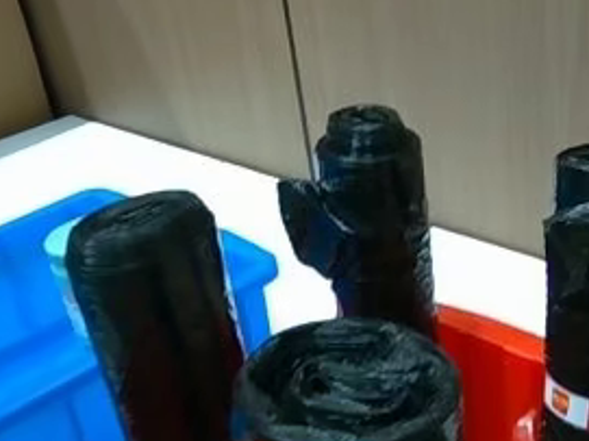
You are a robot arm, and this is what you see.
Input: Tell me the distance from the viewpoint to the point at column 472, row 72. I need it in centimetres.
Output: 49.8cm
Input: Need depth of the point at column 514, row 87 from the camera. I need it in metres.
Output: 0.480m
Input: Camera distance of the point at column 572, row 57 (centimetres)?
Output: 44.4cm
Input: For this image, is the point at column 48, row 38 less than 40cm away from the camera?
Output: No
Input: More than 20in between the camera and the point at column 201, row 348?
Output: No
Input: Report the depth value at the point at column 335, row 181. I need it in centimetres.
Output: 29.7cm
